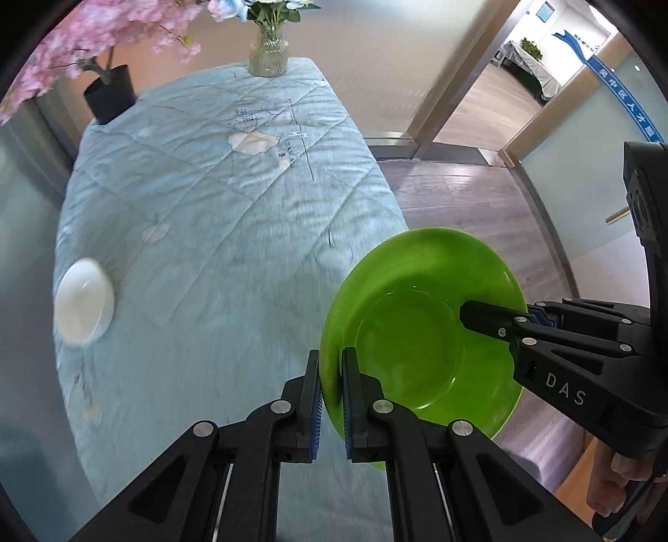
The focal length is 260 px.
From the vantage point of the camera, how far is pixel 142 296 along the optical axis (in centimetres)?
25.2

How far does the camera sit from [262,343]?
10.71 inches

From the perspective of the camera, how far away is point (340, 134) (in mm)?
370

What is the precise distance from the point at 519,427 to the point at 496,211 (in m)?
1.184

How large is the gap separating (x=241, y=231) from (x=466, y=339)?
272 millimetres

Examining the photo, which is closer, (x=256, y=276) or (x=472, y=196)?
(x=256, y=276)

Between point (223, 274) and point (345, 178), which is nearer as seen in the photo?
point (223, 274)

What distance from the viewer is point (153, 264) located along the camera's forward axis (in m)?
0.264

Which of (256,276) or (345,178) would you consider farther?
(345,178)

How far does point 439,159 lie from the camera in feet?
3.873

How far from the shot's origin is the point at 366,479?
252mm

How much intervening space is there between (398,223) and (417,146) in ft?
2.861

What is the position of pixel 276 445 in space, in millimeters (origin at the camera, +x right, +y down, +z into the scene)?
(-17, 43, 60)

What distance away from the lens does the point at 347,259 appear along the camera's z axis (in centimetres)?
31.6

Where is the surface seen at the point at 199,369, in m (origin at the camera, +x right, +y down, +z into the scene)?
(-0.154, 0.092, 0.249)

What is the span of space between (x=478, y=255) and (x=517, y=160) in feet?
6.833

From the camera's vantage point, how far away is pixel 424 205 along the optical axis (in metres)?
0.987

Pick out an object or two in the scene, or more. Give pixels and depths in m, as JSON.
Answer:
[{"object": "green plate", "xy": [418, 333], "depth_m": 0.146}, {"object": "table", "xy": [208, 249], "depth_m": 0.284}]
